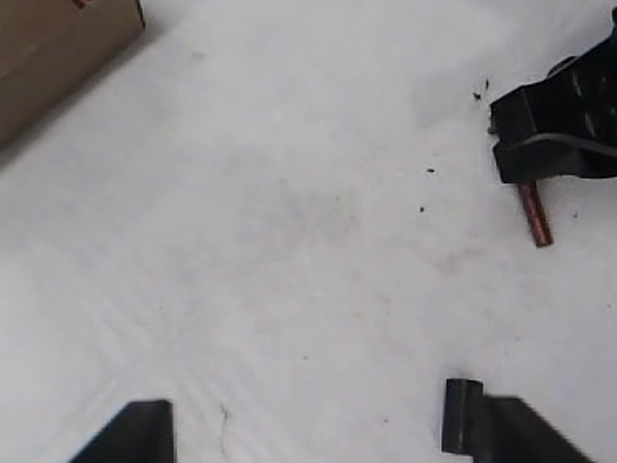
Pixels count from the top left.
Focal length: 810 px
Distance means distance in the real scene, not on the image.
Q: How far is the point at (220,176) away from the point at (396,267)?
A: Roughly 9.9 centimeters in a straight line.
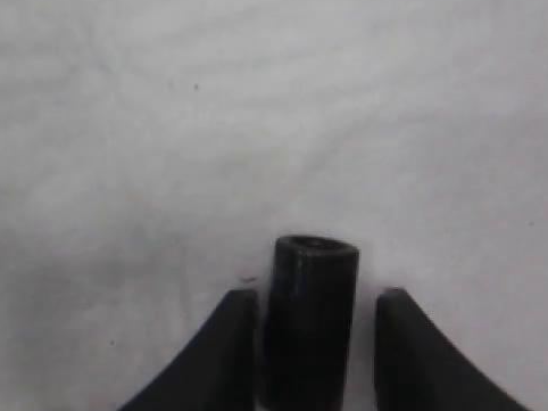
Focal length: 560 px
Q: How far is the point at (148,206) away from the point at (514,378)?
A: Roughly 9.1 centimeters in a straight line.
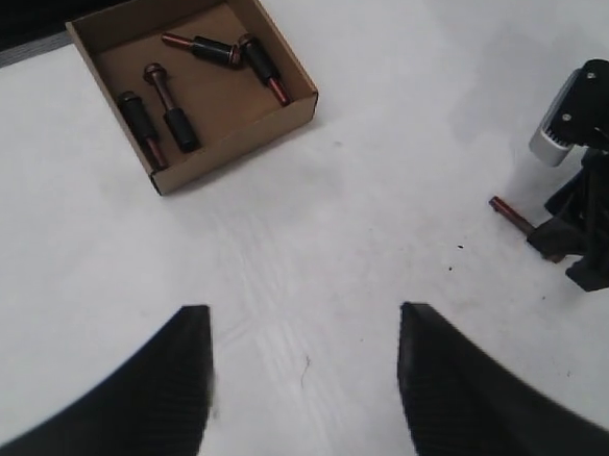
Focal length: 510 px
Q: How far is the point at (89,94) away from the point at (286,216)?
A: Roughly 19.9 centimeters in a straight line.
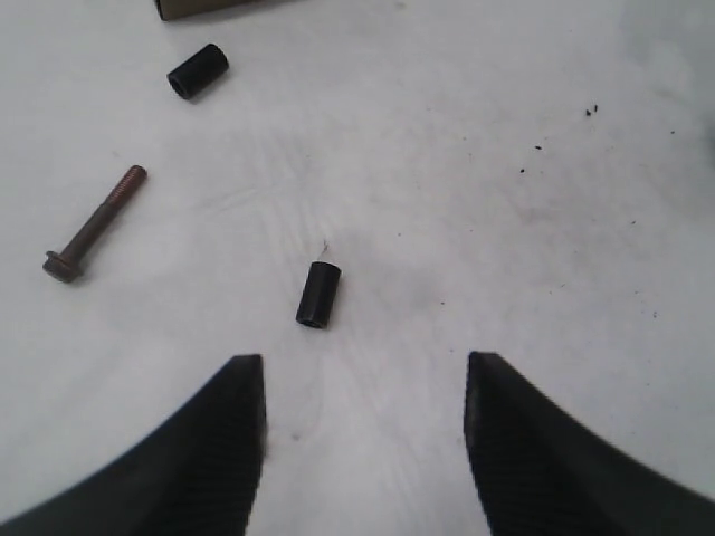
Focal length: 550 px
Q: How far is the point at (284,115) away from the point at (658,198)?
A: Roughly 25.1 centimeters in a straight line.
